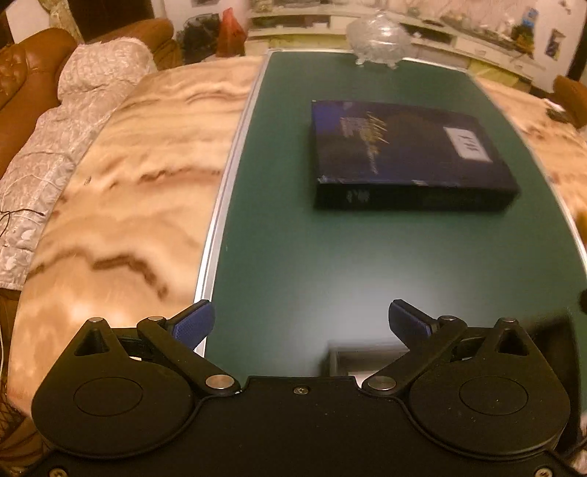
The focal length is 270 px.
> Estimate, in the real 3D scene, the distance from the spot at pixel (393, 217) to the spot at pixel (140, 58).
A string stretched from the spot at pixel (393, 217) to the spot at pixel (140, 58) would measure 125.0 centimeters.
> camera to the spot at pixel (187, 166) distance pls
The estimated depth of the spot at pixel (187, 166) from the camera is 38.1 centimeters.
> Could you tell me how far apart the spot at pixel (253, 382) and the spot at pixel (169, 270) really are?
The straight-line distance between the spot at pixel (253, 382) and the spot at pixel (169, 270) is 26.7 centimeters.
